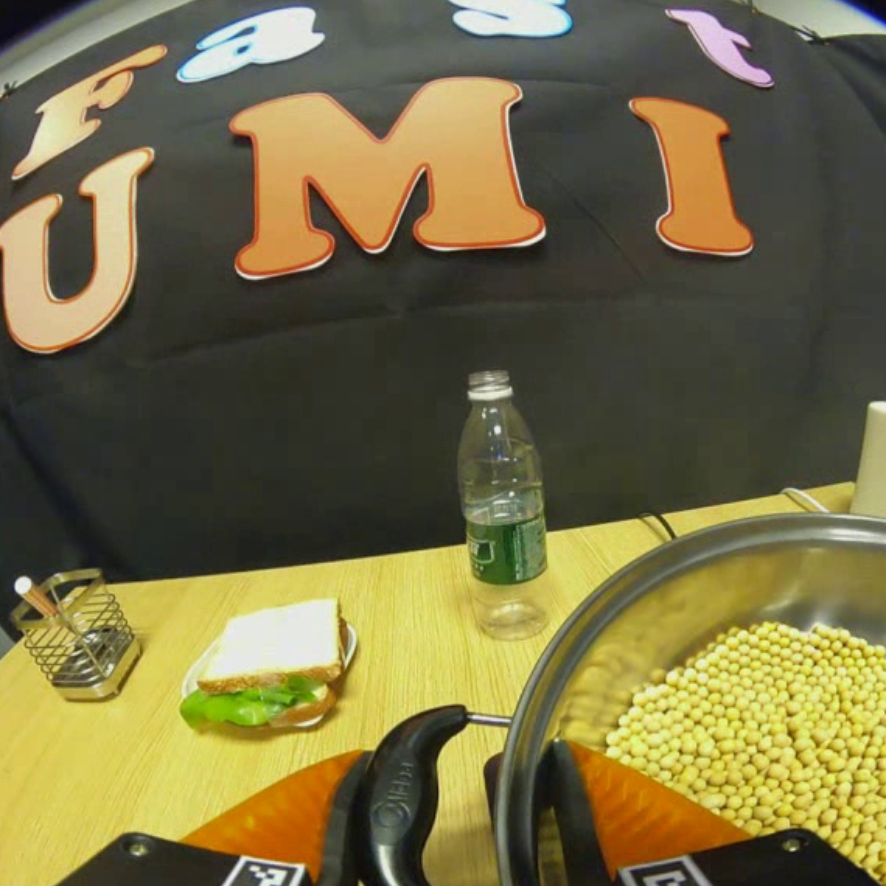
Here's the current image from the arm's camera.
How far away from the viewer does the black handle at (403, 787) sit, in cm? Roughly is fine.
11 centimetres
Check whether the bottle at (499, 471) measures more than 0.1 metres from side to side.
no
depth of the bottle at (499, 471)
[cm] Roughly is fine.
32 centimetres
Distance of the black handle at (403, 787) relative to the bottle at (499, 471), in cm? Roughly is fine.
24 centimetres
